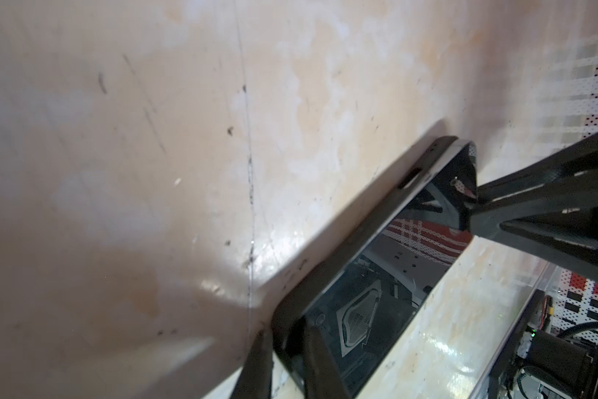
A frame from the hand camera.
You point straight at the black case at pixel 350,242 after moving 29 mm to the right and 22 mm up.
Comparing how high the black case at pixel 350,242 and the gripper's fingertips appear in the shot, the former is higher.
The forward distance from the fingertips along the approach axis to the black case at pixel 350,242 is 29 mm.
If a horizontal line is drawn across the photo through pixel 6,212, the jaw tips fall below it.
